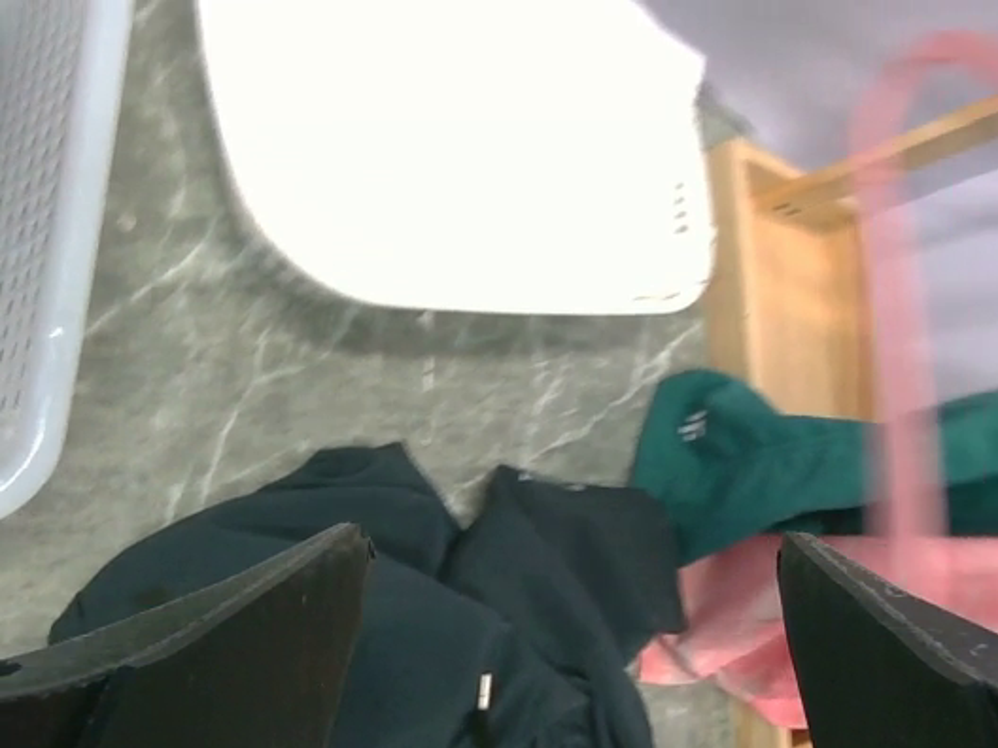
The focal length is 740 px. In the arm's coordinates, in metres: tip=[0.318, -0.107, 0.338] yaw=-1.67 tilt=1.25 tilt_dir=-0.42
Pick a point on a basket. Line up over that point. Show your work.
Basket: pixel (61, 46)
Where the gripper would land: (164, 598)
Gap right in the image: about -0.090 m
Gap up in the image: about 0.216 m
Image right, in the arm's axes = (cos(yaw), sin(yaw)) = (cos(-1.67), sin(-1.67)) = (-0.099, -0.995)
Image up, in the arm's axes = (-sin(yaw), cos(yaw)) = (0.995, -0.099)
Move = gap right * image right + gap up * image up = -0.090 * (-0.099, -0.995) + 0.216 * (0.995, -0.099) = (0.224, 0.068) m
New position = tip + move = (0.318, -0.107) + (0.224, 0.068) = (0.542, -0.039) m
Distance to move = sqrt(0.224^2 + 0.068^2) = 0.234 m
Lined up before the move (within 0.02 m)? 0.234 >= 0.02, so no
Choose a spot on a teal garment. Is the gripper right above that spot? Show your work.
Teal garment: pixel (738, 471)
Where the gripper would land: (164, 598)
Gap right in the image: about 0.329 m
Gap up in the image: about 0.102 m
Image right, in the arm's axes = (cos(yaw), sin(yaw)) = (cos(-1.67), sin(-1.67)) = (-0.099, -0.995)
Image up, in the arm's axes = (-sin(yaw), cos(yaw)) = (0.995, -0.099)
Move = gap right * image right + gap up * image up = 0.329 * (-0.099, -0.995) + 0.102 * (0.995, -0.099) = (0.069, -0.337) m
New position = tip + move = (0.318, -0.107) + (0.069, -0.337) = (0.387, -0.444) m
Distance to move = sqrt(0.069^2 + (-0.337)^2) = 0.344 m
Lined up (within 0.02 m)? 0.344 >= 0.02, so no
